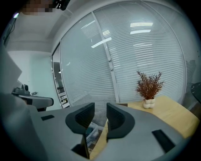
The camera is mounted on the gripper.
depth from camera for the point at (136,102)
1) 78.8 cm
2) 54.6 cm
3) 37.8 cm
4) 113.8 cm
3
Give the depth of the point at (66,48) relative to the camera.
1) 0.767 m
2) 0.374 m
1
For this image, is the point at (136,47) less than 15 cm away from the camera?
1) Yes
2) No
2
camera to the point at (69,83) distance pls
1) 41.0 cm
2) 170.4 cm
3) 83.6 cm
3
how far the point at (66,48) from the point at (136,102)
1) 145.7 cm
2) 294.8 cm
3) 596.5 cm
1
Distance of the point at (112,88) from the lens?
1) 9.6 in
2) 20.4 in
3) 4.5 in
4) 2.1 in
2
